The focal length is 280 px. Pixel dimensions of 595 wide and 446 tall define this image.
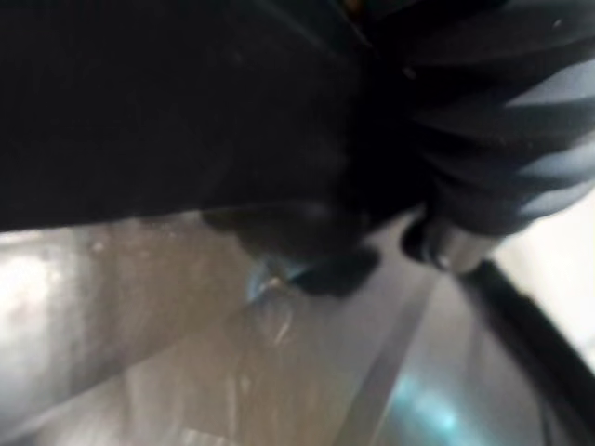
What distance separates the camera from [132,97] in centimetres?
5.6

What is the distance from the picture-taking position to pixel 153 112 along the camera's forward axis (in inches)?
2.41

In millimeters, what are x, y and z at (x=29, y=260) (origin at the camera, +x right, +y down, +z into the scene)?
(-60, 6, 61)

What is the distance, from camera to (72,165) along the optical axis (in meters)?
0.061

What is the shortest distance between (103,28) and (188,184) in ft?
0.127

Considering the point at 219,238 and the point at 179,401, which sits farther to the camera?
the point at 219,238

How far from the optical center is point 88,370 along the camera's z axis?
58 mm

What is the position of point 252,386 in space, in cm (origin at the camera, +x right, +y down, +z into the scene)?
(-1.4, 4.1, 7.4)

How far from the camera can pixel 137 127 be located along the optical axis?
62 mm

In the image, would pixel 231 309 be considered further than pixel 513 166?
Yes

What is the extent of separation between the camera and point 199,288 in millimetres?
77

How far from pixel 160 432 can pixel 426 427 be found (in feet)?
0.289

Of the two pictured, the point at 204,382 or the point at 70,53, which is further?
the point at 204,382

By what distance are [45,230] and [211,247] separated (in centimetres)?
3.8

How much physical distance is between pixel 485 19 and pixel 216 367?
0.091 meters

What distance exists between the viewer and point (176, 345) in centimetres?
6.9

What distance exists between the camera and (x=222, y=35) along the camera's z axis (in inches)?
2.11

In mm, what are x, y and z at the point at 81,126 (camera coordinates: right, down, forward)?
(-45, -21, 56)

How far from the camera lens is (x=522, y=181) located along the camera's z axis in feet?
0.193

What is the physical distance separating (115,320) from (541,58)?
9.6 centimetres

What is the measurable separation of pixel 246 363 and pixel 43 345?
0.143ft
